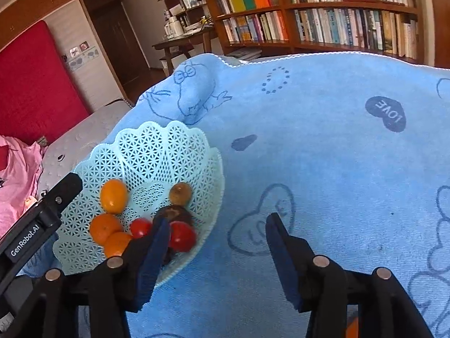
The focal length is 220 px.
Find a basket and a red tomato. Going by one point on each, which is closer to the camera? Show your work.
Basket: pixel (150, 157), depth ~ 29.3 cm
Red tomato: pixel (182, 238), depth ~ 18.3 cm
Depths: 18.3 < 29.3
Closer: red tomato
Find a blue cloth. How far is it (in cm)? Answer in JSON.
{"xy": [381, 160], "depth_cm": 19.8}
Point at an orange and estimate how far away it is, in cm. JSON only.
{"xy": [114, 191], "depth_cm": 25.1}
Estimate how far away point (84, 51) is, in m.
2.728
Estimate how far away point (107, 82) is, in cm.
310.5
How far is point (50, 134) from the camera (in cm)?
254.1
